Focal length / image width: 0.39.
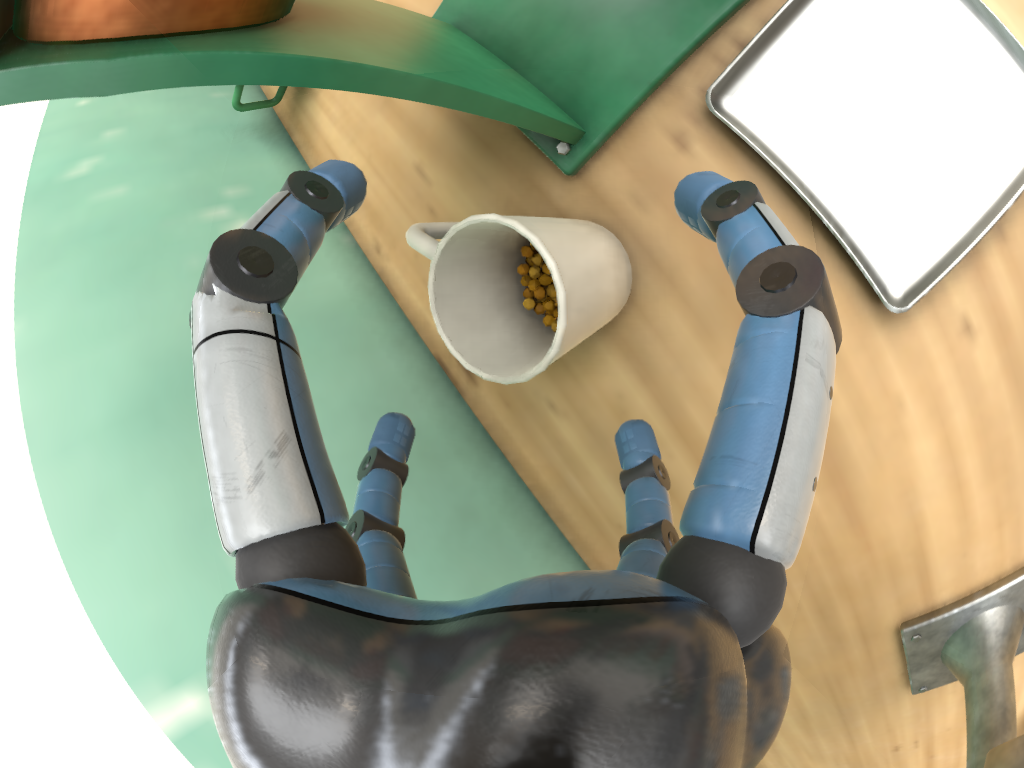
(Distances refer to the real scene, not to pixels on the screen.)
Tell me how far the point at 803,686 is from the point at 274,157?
860 mm

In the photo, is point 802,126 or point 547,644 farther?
point 802,126

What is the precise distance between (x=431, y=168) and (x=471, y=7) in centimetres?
14.5

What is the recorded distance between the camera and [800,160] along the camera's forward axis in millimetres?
152

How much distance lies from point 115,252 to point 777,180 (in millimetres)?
513

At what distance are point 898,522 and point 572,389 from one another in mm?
270

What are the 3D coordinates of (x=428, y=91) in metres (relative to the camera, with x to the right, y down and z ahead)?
(-0.033, -0.115, 0.126)

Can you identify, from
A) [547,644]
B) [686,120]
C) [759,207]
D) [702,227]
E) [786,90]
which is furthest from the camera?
[686,120]

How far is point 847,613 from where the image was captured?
0.21 m

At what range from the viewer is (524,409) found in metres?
0.34

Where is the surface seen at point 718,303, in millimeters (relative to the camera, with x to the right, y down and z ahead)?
(124, -48, 215)

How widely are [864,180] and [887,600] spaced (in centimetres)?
30.3

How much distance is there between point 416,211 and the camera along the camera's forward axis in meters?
0.33

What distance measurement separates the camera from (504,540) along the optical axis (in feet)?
1.10

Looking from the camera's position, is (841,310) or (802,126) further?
(841,310)

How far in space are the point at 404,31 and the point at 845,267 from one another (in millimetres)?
268

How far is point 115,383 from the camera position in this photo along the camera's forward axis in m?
0.20

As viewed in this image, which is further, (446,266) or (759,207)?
(446,266)

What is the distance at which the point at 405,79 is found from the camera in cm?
11.5

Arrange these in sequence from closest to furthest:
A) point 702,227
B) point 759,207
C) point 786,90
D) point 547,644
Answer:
point 547,644
point 759,207
point 702,227
point 786,90

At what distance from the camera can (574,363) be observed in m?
0.29

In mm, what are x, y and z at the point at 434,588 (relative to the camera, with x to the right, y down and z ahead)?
(-60, 158, 278)

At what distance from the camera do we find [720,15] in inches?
5.19
